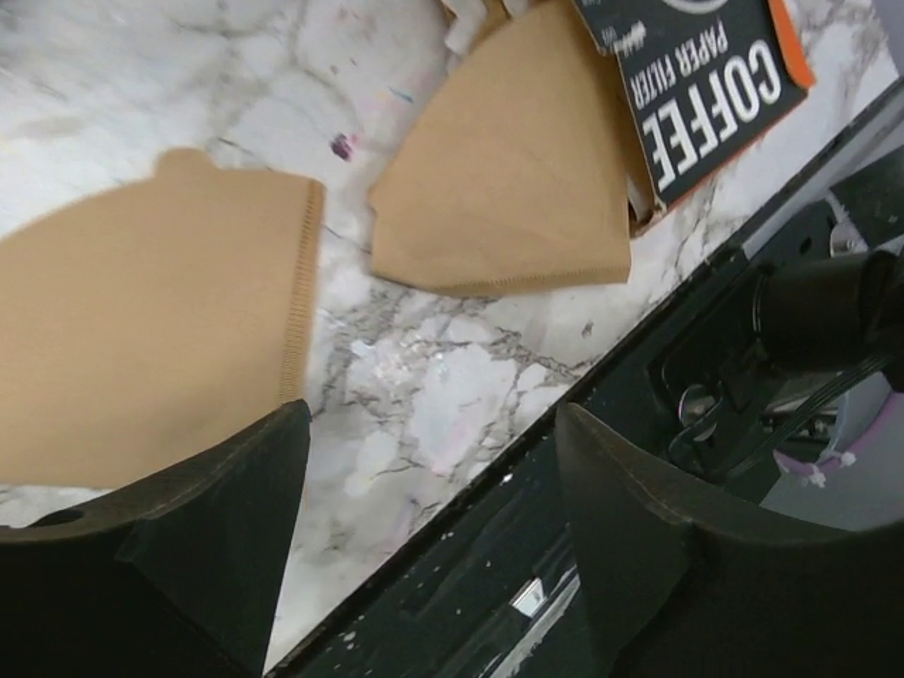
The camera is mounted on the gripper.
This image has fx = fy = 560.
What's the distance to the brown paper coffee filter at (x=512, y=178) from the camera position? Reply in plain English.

About 0.222 metres.

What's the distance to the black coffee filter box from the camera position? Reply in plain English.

0.235 metres.

